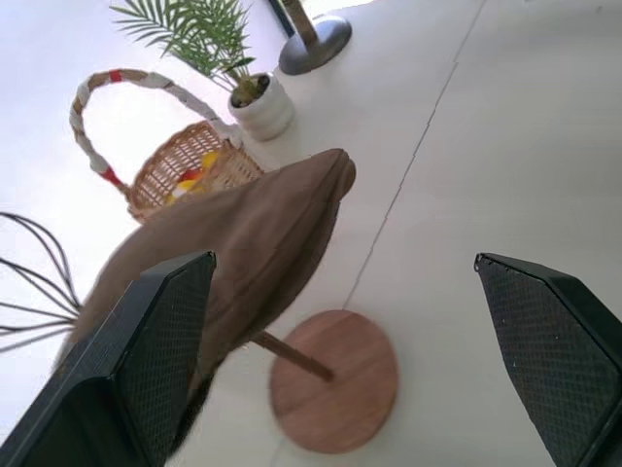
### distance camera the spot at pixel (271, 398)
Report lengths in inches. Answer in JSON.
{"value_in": 15.6}

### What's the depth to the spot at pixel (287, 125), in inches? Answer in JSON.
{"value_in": 25.8}

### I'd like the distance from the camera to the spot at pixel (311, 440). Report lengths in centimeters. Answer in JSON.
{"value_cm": 35.4}

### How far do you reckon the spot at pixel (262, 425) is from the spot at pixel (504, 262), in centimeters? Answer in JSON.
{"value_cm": 37.0}

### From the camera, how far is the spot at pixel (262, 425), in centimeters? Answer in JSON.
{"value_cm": 39.4}

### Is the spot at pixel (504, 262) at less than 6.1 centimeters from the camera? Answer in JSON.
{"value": false}

